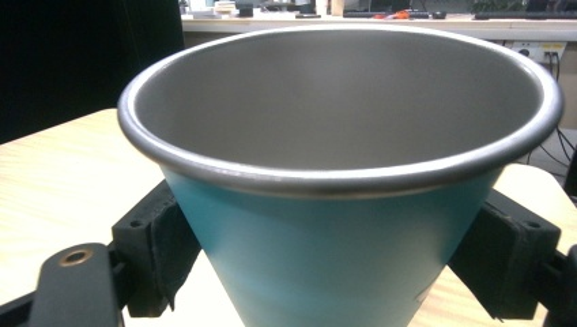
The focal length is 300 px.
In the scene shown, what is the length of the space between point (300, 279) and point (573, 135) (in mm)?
1709

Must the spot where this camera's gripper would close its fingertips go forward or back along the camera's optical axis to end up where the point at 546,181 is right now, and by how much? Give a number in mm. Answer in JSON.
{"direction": "forward", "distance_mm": 247}

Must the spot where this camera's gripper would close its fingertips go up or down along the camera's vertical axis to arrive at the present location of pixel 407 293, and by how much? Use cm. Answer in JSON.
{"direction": "down", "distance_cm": 2.0}

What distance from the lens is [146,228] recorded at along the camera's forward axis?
63mm

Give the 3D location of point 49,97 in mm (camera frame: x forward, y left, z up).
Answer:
(1123, 912, 252)

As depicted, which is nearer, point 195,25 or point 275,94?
point 275,94

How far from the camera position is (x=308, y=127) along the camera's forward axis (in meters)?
0.11

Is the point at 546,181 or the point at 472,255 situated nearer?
the point at 472,255

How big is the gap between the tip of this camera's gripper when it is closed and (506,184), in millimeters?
356

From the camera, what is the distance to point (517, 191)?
1.128ft

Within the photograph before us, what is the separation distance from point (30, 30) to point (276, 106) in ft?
4.52

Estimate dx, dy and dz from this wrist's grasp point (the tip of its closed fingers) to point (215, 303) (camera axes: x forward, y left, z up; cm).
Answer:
(11.2, 6.4, -10.0)

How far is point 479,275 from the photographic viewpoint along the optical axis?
7.3cm

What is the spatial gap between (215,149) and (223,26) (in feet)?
5.99

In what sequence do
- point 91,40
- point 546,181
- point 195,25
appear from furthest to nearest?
point 195,25 > point 91,40 > point 546,181

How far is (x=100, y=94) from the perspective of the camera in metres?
1.31

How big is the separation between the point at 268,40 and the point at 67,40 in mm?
1433

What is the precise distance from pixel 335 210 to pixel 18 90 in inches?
54.84

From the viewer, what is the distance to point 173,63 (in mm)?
77

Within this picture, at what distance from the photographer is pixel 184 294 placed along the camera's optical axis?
23.1 centimetres

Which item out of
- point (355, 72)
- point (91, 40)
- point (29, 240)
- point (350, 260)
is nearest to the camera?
point (350, 260)

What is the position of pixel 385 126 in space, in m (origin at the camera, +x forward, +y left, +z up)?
(0.098, -0.033, 0.012)

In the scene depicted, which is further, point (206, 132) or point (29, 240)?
point (29, 240)

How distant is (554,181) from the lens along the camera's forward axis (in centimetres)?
36.0

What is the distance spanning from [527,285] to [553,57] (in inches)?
62.06

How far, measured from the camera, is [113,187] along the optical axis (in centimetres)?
37.1

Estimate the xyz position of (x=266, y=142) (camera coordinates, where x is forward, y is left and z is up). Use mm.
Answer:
(105, 8, 7)
